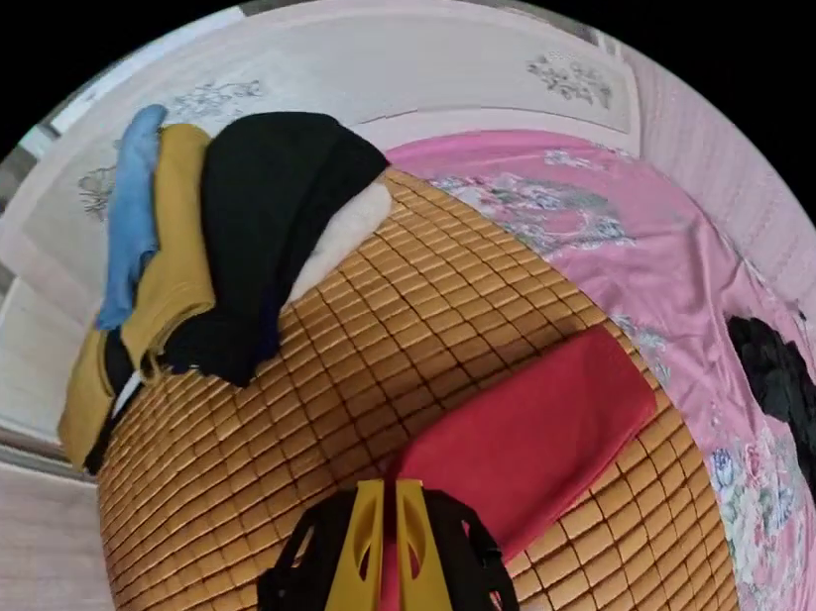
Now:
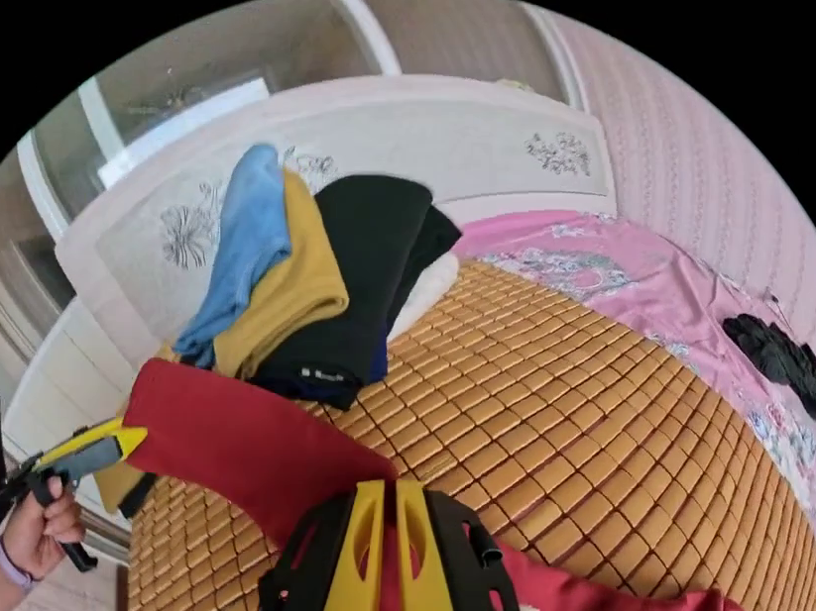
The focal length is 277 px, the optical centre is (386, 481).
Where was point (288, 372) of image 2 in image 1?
[184, 362]
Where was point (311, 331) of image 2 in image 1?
[192, 326]
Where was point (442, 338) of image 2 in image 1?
[352, 296]
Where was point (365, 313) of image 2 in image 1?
[238, 301]
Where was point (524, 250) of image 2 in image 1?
[498, 174]
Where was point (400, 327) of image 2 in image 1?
[307, 282]
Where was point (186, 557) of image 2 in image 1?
[138, 520]
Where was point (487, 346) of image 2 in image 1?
[396, 311]
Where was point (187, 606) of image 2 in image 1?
[144, 561]
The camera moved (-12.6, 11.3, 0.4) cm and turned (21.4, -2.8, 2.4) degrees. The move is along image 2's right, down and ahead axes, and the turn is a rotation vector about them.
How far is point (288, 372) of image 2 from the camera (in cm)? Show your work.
Same point in image 1: (184, 362)
Lens distortion: too large to triangulate
Estimated depth ≈ 33.0 cm
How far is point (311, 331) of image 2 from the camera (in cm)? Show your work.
Same point in image 1: (192, 326)
Lens distortion: too large to triangulate
Estimated depth ≈ 30.0 cm
